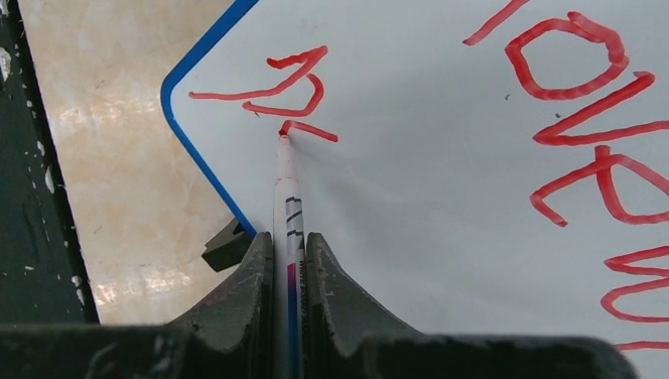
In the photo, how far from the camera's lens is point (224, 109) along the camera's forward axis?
18.7cm

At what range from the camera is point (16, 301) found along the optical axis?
9.17 inches

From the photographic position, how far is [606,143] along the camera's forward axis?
12.9 cm

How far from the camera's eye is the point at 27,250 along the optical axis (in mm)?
231

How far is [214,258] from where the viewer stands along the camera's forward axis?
0.724ft

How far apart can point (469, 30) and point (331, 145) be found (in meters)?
0.066

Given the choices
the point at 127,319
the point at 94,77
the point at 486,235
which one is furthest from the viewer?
the point at 127,319

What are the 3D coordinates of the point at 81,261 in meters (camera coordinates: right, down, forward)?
(-0.145, 0.041, 0.239)

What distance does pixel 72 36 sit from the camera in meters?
0.221

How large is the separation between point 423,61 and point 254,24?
0.064 metres

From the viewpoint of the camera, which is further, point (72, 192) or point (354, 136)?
point (72, 192)

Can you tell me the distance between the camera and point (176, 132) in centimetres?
20.9

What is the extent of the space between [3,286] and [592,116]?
0.288 m

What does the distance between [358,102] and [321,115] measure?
0.017 m

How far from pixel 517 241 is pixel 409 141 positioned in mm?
52

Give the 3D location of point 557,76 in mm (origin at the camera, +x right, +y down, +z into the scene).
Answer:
(63, -32, 125)

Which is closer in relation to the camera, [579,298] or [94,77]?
[579,298]

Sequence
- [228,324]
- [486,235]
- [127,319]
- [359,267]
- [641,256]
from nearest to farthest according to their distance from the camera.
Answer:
[228,324] < [641,256] < [486,235] < [359,267] < [127,319]

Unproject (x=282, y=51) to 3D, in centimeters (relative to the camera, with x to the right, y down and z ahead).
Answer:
(-1.9, -5.1, 16.0)

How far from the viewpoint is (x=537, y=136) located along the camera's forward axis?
0.136 m

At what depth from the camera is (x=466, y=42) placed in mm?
131

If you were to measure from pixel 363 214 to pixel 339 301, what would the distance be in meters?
0.098
